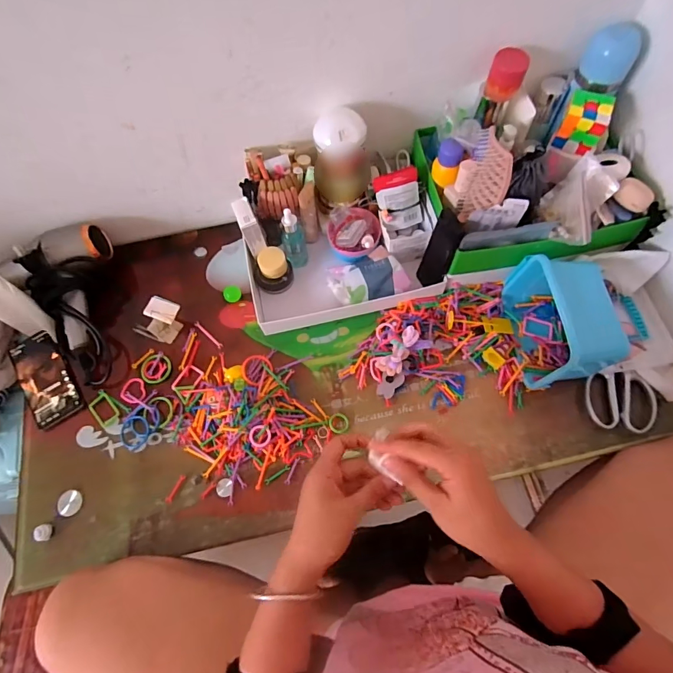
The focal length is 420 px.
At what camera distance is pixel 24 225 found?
33.95 inches

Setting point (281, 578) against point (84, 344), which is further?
point (84, 344)

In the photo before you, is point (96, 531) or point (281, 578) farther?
point (96, 531)

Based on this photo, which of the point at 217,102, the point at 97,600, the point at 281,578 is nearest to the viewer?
the point at 281,578

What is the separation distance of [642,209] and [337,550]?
1.927ft

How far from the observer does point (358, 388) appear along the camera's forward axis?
2.067 ft

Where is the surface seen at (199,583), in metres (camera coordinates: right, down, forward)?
(-0.169, 0.303, 0.504)

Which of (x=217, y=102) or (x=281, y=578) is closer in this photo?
(x=281, y=578)

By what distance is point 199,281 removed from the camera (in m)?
0.72

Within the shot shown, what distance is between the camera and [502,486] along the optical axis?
1210 millimetres

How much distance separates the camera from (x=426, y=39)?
58.2 centimetres

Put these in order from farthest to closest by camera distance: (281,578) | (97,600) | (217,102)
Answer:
(217,102) > (97,600) > (281,578)

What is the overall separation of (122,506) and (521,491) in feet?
3.48

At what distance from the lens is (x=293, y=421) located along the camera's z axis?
0.60 meters

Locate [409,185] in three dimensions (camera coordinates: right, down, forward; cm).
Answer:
(10.8, -22.3, 62.2)

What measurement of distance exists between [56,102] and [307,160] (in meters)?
0.33

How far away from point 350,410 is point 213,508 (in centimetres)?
23.5

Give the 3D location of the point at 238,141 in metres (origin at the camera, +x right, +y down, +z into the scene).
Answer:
(-0.142, -0.284, 0.613)

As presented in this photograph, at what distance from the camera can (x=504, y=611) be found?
39.9 centimetres

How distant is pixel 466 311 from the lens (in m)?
0.66

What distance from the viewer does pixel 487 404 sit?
0.61m

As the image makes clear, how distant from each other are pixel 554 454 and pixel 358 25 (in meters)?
0.63

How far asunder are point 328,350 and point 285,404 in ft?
0.36
